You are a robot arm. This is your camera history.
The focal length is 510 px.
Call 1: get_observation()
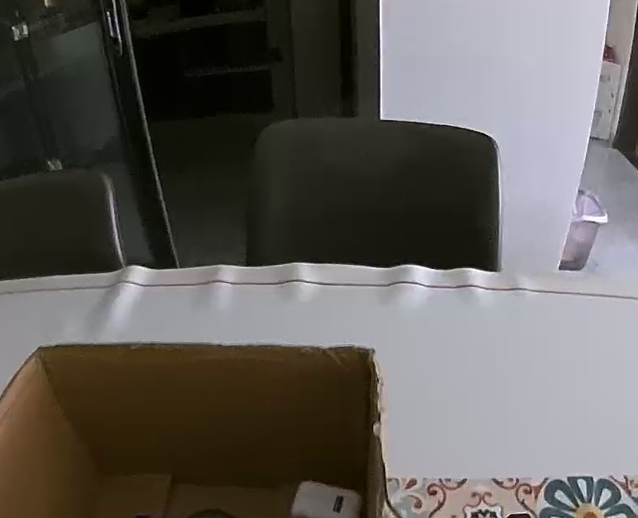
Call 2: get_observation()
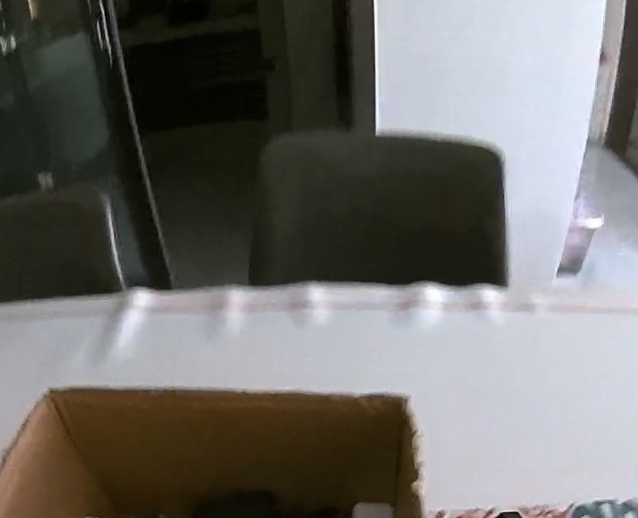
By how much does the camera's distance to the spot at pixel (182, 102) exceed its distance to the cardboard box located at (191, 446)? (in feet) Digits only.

10

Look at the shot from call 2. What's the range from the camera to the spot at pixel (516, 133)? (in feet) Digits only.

4

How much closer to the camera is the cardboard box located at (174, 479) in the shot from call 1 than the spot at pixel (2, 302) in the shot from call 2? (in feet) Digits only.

1

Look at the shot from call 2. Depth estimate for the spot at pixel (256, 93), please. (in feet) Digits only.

10

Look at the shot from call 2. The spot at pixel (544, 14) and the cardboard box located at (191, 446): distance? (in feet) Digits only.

4

